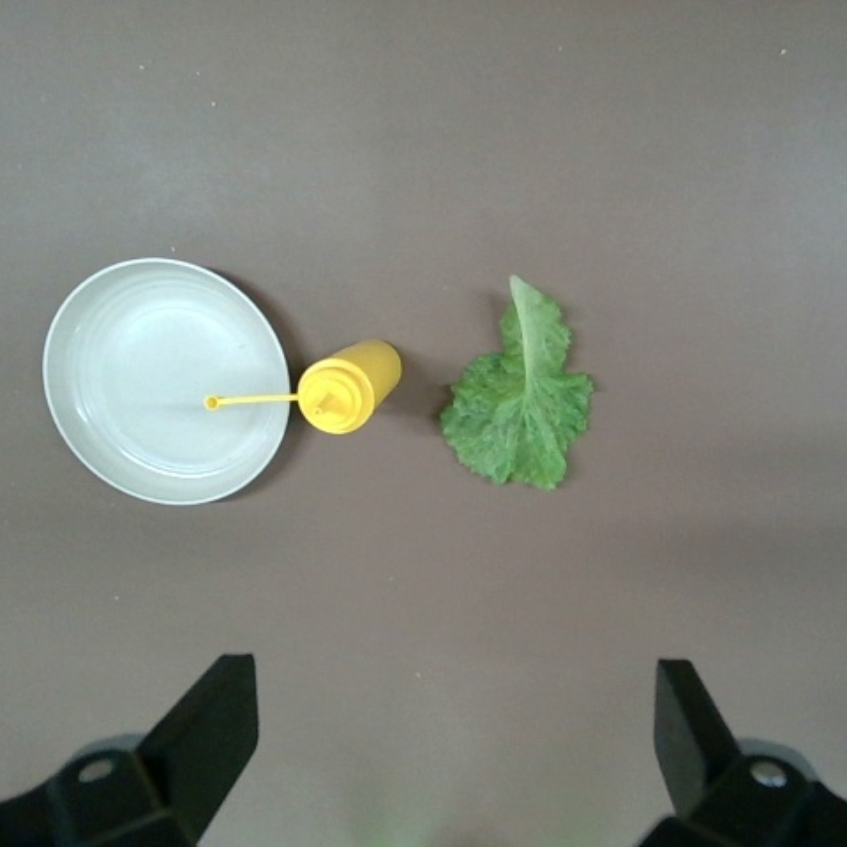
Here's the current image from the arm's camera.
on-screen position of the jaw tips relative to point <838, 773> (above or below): Above
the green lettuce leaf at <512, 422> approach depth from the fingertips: 15 inches
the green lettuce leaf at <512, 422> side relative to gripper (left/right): Right
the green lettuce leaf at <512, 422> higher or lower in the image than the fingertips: Higher
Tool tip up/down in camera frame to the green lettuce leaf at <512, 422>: Up
